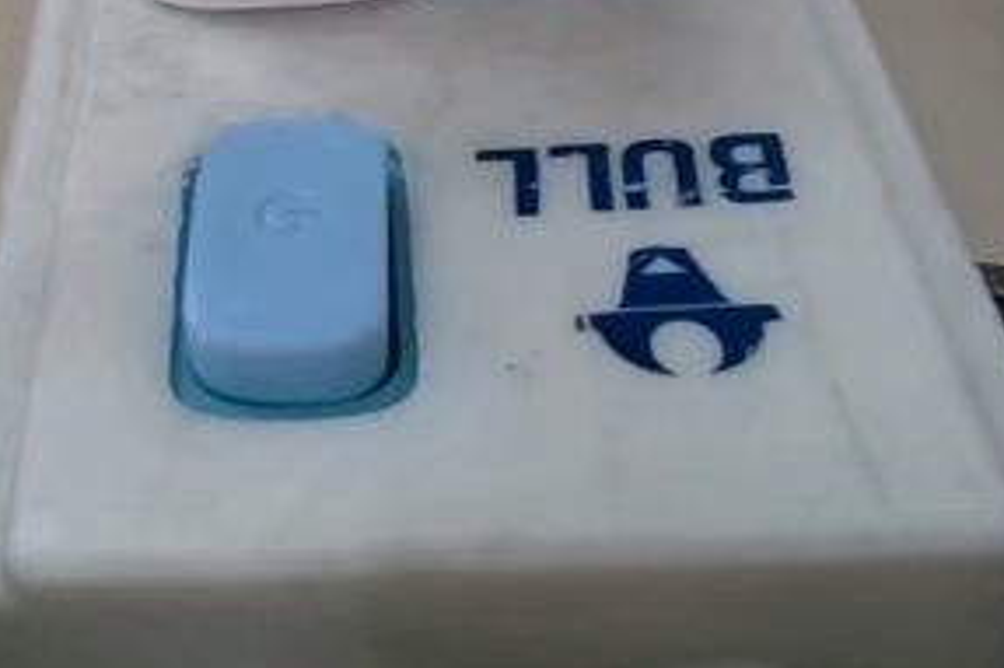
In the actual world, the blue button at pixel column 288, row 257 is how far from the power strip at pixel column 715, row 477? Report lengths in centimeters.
Roughly 2.4 cm in a straight line.
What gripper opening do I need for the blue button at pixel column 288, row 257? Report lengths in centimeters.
My estimate is 1.1 cm.
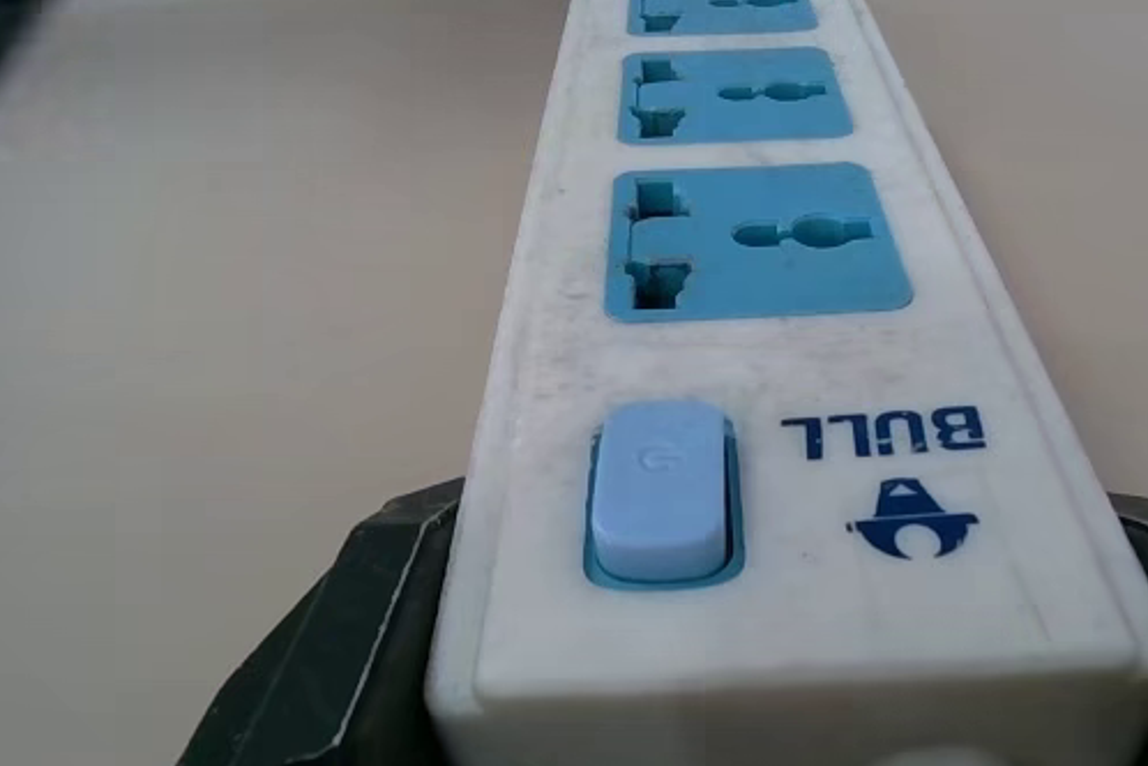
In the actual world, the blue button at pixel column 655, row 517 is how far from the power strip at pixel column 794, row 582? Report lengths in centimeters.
Roughly 1.2 cm in a straight line.
